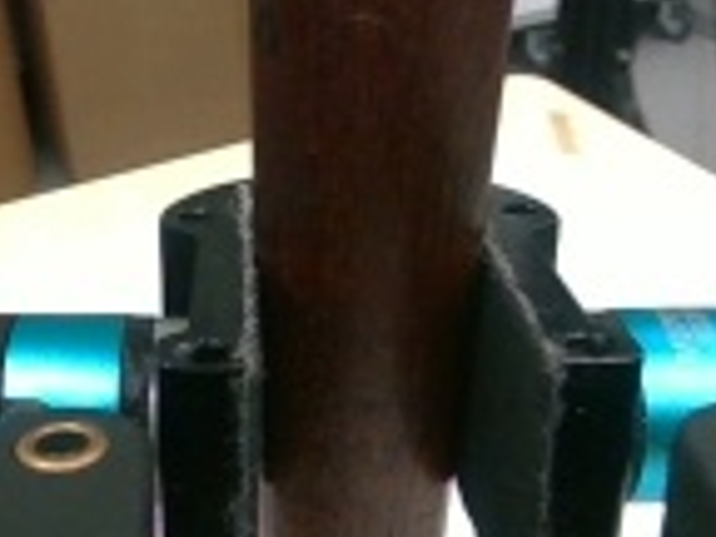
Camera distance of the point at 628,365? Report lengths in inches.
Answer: It's about 3.1 in away.
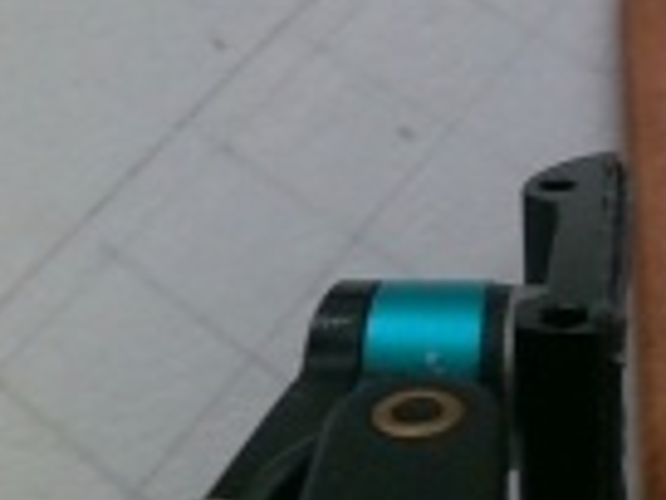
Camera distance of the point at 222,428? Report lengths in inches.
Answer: It's about 5.2 in away.
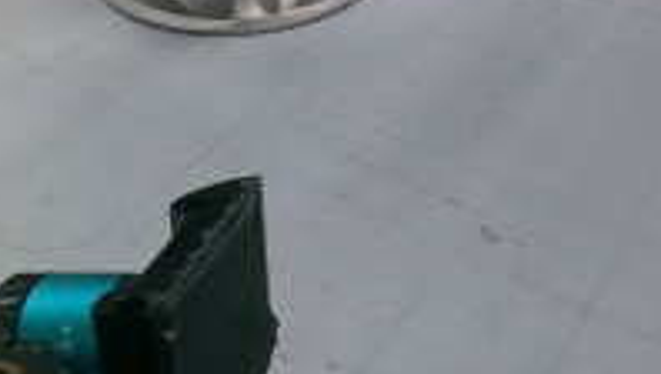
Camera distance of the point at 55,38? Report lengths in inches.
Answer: It's about 13.6 in away.
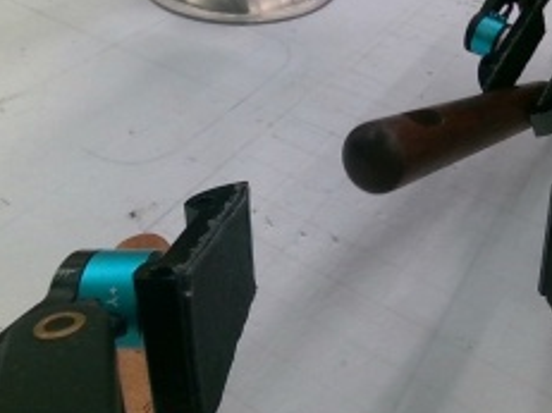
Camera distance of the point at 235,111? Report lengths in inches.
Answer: It's about 11.3 in away.
